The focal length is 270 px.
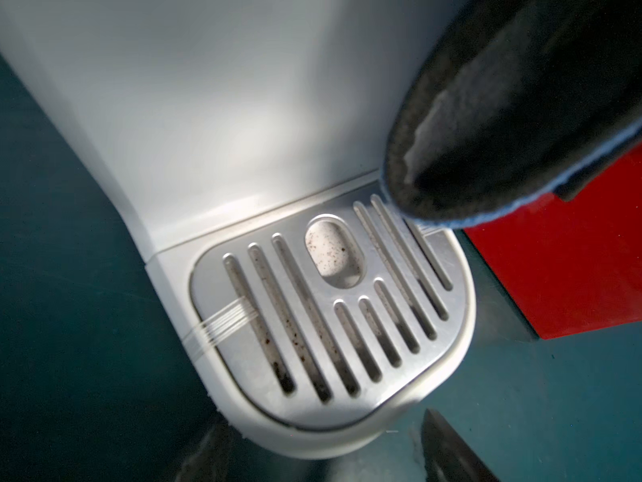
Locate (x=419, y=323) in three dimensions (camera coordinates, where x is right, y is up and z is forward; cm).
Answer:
(3.9, -3.1, 10.6)

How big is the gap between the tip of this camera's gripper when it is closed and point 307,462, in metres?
0.03

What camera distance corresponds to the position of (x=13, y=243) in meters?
0.09

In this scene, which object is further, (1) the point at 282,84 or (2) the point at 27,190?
(2) the point at 27,190

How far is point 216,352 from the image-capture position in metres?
0.08

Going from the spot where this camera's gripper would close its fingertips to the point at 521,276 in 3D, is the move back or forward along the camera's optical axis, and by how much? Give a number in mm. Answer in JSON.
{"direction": "forward", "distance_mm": 64}

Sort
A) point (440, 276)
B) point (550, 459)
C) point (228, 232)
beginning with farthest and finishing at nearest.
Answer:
point (550, 459) > point (440, 276) > point (228, 232)

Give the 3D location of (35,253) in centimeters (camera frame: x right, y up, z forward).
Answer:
(-9.5, -0.4, 9.2)

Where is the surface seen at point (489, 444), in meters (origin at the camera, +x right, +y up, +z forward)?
(0.084, -0.094, 0.130)

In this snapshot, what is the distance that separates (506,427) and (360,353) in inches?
4.24

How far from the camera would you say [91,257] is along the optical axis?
0.320 ft

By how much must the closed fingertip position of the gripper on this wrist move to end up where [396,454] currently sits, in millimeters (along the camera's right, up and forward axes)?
(29, -32, 17)

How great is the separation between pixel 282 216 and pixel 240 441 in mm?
77

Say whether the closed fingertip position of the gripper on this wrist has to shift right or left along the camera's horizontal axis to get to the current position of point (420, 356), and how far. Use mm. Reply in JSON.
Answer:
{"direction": "right", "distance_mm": 34}

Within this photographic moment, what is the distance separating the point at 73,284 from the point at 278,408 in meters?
0.08

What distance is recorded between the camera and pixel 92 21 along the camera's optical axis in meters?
0.05

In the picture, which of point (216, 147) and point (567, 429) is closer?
point (216, 147)

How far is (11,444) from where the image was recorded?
76 millimetres

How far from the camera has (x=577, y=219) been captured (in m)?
0.13

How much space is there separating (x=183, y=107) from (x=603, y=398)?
0.28 m

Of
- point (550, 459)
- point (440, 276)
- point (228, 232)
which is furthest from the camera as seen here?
point (550, 459)

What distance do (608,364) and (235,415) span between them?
26.4cm

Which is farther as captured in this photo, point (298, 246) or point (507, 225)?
point (507, 225)

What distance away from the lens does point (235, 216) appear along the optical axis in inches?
3.70

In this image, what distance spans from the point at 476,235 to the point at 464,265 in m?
0.06

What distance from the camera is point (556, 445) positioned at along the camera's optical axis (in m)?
0.14

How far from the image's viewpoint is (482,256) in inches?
6.73
